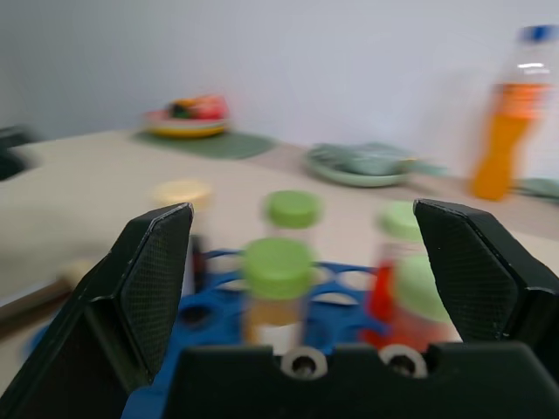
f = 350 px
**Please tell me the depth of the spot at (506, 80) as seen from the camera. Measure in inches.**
19.0 in

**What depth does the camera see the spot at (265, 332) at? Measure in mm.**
151 mm

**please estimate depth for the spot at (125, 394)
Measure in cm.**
6.6 cm

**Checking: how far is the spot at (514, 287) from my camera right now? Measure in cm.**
6.1 cm

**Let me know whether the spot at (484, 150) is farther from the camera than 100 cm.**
No

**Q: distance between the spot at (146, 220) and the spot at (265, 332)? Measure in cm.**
9.2 cm

